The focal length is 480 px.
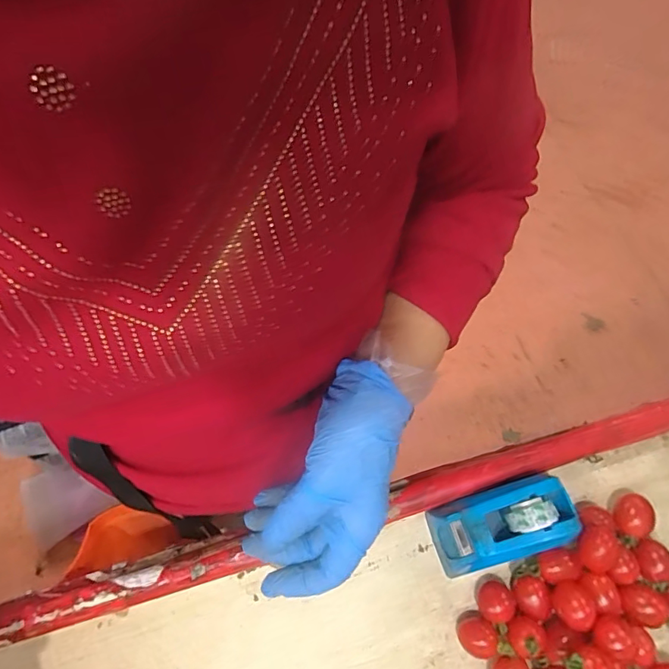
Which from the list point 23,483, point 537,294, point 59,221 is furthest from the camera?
point 537,294

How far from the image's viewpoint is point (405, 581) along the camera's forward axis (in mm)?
398

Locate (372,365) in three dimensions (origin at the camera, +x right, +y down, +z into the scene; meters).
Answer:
(0.023, 0.019, 0.284)

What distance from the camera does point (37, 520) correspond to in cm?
123.6

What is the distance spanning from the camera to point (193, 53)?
14.6 cm

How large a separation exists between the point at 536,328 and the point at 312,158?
1385 millimetres

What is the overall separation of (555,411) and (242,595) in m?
1.135

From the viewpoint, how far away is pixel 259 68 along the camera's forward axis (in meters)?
0.160

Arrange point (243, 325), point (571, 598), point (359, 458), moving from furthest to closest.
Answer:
point (571, 598), point (359, 458), point (243, 325)

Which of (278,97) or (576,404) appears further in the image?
(576,404)

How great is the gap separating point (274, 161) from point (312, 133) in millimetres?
18

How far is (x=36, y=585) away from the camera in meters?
1.175

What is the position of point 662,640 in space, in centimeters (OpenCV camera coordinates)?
(25.6, 23.9, 37.2)

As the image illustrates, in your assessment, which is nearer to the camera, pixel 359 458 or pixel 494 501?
pixel 359 458

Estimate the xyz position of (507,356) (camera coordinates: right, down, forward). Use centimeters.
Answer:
(49.8, 6.4, 137.4)

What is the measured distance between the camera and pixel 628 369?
4.501 feet

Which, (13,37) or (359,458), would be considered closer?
(13,37)

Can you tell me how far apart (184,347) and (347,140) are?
0.108m

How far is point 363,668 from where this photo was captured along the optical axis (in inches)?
14.64

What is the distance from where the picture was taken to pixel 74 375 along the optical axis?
0.656 feet

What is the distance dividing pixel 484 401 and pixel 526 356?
0.203 meters

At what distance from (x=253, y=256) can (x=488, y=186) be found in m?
0.194

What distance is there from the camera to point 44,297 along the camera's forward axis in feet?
0.588
